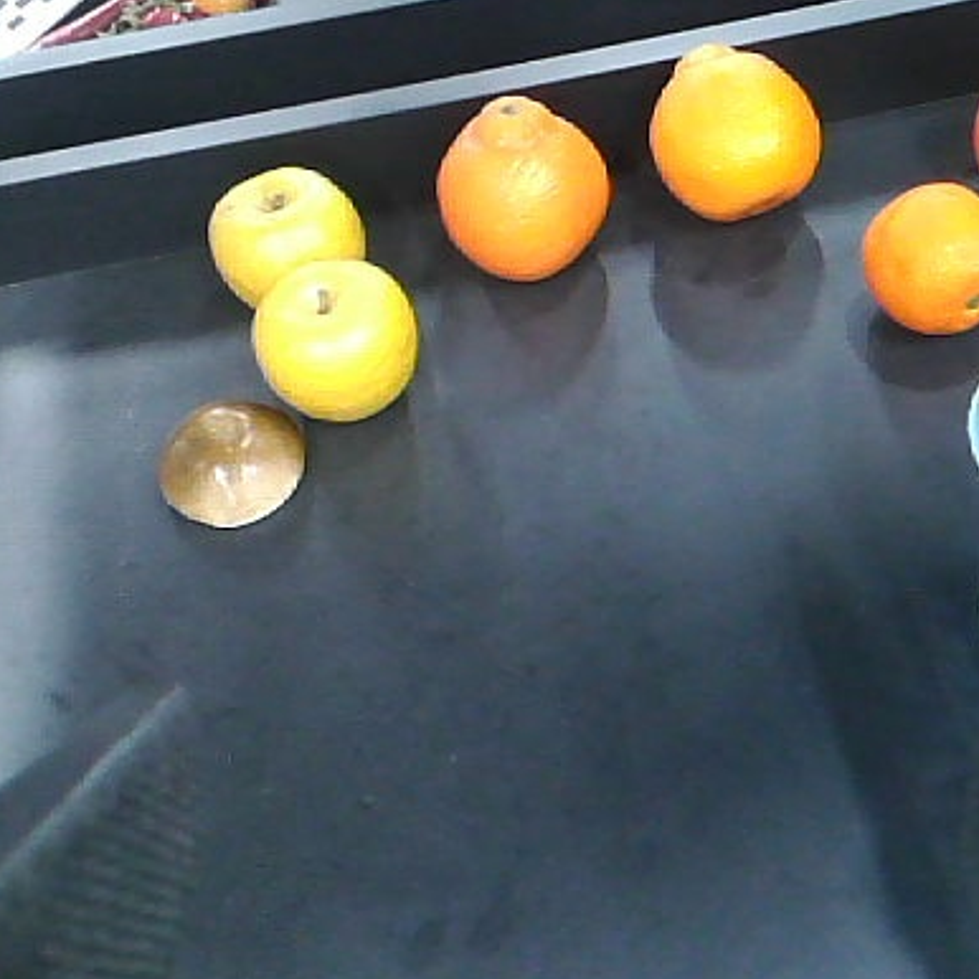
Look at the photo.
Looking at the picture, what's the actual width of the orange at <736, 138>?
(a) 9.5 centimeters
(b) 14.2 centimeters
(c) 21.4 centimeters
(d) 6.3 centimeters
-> a
